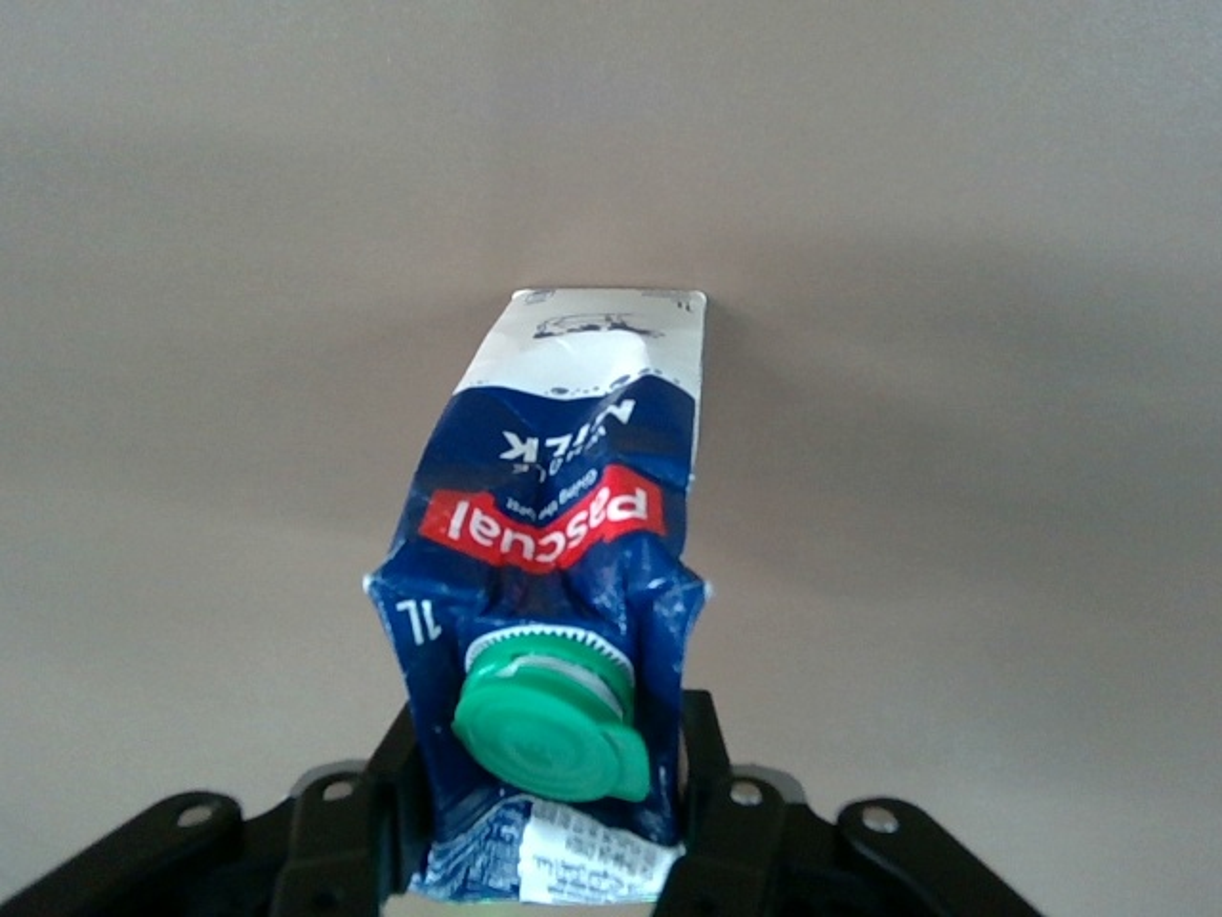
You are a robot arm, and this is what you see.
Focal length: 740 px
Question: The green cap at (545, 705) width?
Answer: 2.9 cm

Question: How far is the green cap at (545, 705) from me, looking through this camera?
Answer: 11.8 cm

